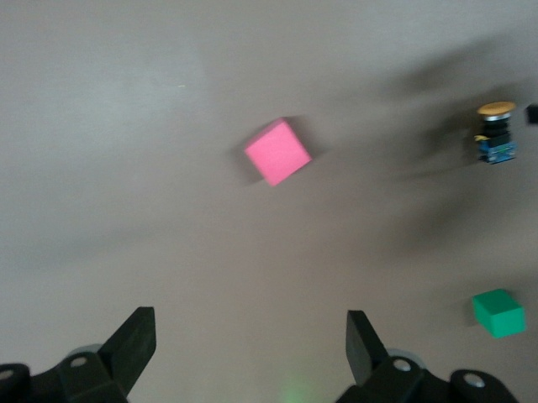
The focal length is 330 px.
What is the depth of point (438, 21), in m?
0.41
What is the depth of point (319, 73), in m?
0.43
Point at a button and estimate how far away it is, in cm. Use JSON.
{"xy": [495, 133], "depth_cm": 43.3}
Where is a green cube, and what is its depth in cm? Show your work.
Position in the image: (500, 313)
Edges: (494, 291), (505, 335)
Apparent span = sqrt((505 - 494)^2 + (335 - 291)^2) = 45 px
Real span: about 7.0 cm
Depth = focal length * real span / apparent span = 330 * 7.0 / 45 = 51.3 cm
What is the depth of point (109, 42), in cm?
40.8
